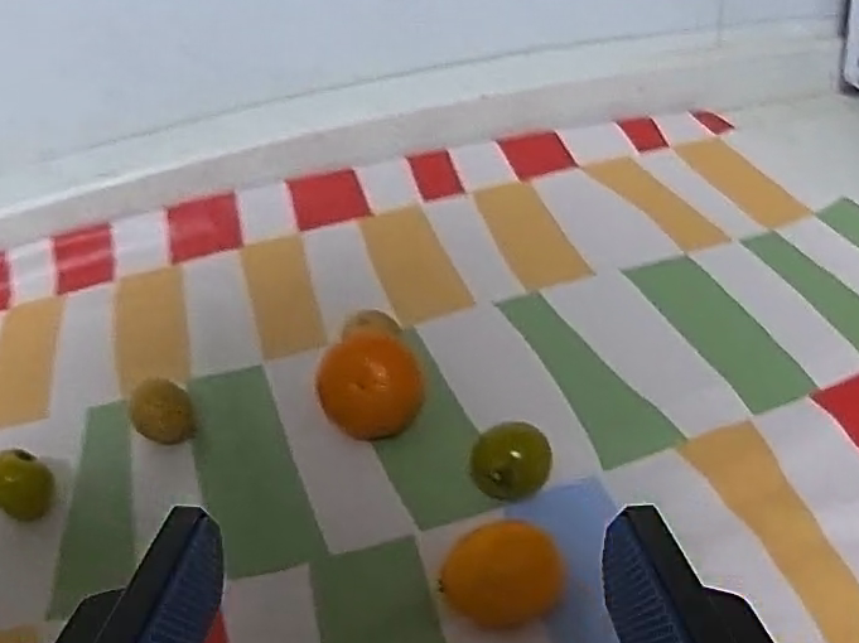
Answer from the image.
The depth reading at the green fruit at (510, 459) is 25.9 centimeters.
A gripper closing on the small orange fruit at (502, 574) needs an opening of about 3.6 centimeters.
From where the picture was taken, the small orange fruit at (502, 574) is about 21.8 centimeters away.
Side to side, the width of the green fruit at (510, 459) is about 2.8 centimeters.
